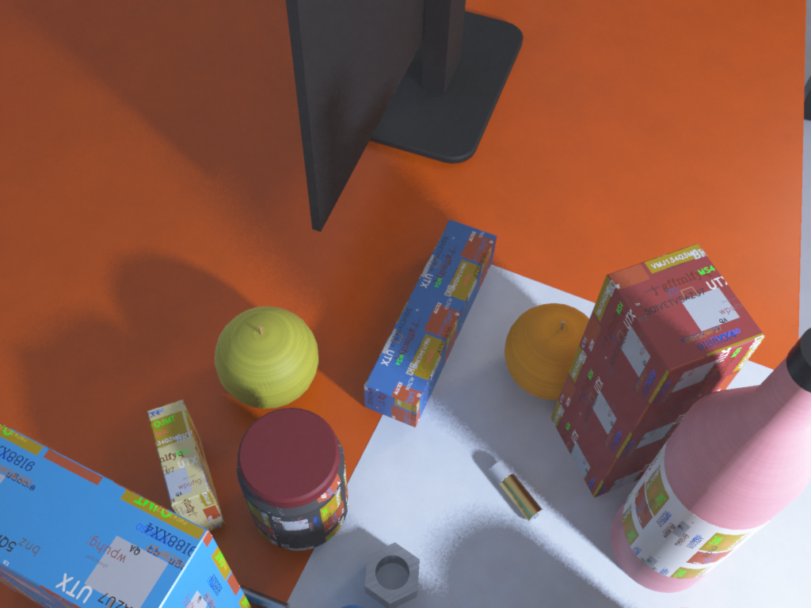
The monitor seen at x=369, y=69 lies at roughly 71.3cm from the camera.
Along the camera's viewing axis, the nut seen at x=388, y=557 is 63.4cm out.
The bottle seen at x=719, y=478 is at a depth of 48.1cm.
